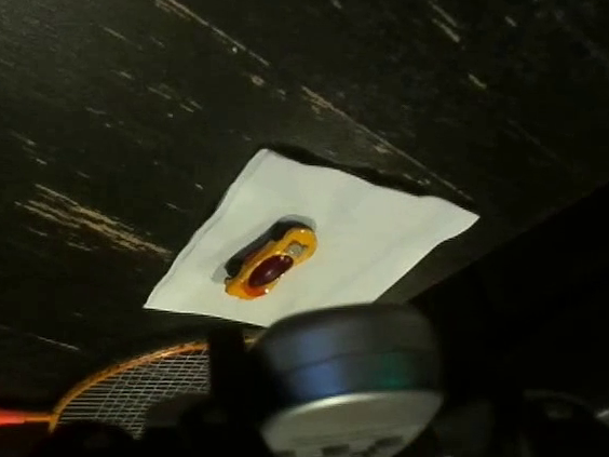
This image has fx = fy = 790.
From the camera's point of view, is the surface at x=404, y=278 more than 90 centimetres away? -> no
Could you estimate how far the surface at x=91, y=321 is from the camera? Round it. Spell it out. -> fifty-five centimetres
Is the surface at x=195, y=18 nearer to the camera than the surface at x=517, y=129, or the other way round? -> the surface at x=195, y=18
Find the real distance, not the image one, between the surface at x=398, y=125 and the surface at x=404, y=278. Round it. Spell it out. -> fifteen centimetres
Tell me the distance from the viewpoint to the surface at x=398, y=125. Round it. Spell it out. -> forty-five centimetres
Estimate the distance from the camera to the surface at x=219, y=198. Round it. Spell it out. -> forty-seven centimetres
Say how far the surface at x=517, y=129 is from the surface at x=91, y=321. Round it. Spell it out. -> thirty-one centimetres
